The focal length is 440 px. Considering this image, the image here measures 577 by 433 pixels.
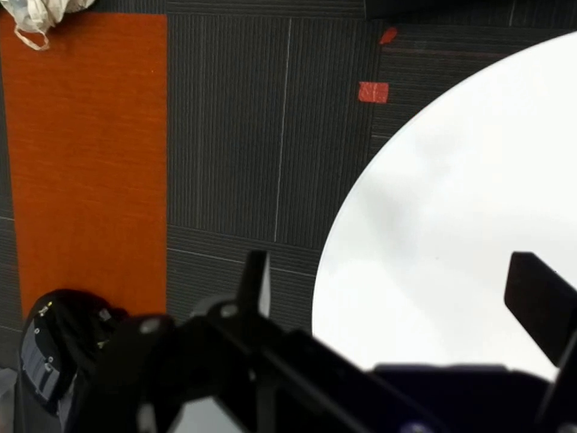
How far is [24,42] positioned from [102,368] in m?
1.669

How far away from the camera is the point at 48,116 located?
4.880ft

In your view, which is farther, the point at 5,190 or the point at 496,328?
the point at 5,190

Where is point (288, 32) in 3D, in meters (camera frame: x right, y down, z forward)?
(0.002, -0.483, 1.161)

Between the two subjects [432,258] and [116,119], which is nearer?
[432,258]

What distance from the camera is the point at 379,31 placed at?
1083mm

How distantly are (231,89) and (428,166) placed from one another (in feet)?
3.087

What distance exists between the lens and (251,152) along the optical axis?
1276mm

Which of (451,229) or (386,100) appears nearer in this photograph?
(451,229)

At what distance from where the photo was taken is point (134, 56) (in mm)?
1330

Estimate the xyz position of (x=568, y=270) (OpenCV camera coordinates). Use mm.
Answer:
(253, 49, 390)

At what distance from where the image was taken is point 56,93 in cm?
145.5

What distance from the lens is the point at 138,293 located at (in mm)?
1535

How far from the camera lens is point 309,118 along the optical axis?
1.195 metres

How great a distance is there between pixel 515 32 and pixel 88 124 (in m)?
1.249

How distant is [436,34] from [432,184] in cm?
77.7

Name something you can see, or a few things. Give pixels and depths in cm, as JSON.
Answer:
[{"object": "black backpack", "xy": [59, 343], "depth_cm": 146.1}]

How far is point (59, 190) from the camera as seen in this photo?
1.545 metres
